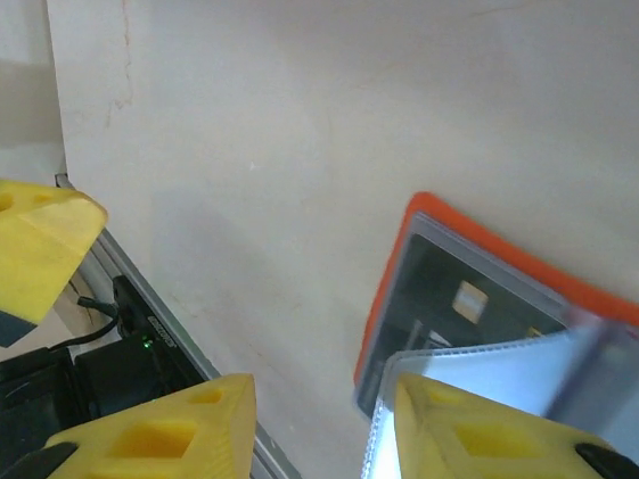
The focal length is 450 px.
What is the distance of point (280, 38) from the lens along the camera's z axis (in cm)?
18.9

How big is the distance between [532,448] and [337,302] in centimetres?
13.7

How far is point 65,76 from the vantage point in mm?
441

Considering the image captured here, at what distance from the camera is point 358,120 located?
167mm

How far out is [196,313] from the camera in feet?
1.064

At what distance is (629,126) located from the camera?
104mm

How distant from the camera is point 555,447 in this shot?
63 millimetres

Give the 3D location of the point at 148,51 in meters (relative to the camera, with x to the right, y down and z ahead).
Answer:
(-0.111, -0.122, 0.287)

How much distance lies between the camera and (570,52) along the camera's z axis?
0.109 m

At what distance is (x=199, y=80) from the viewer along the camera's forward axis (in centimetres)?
24.7

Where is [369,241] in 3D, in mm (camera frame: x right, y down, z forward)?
(20, 1, 176)

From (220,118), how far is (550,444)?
217 millimetres

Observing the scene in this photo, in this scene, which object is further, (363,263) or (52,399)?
(52,399)

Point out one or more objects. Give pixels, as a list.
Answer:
- clear pocket leaf [526,372]

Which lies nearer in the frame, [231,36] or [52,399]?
[231,36]

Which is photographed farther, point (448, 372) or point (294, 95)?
point (294, 95)

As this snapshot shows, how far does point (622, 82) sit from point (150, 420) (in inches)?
4.80

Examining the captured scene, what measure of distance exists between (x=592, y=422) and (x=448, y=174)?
0.081 metres
